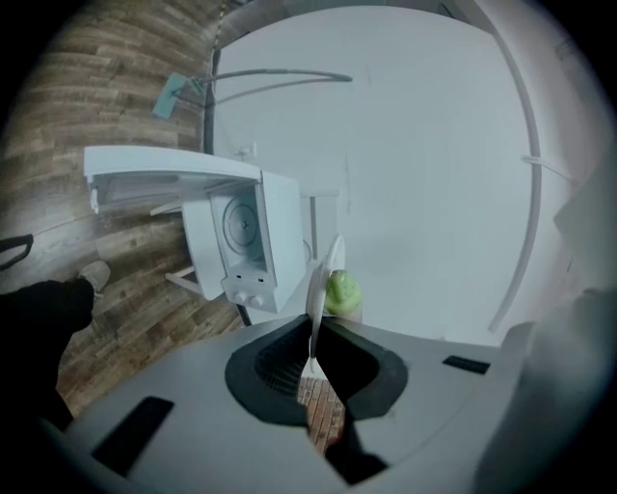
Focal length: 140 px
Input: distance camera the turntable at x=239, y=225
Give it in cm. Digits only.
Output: 55.0
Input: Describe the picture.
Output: A fisheye view from a gripper with dark fingers shows an open white microwave, a light green object near the fingers, a white wall, and a wood-look floor with part of a person at the left.
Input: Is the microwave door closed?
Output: No, it's open.
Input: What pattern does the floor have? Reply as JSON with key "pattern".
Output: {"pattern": "wood-grain planks"}
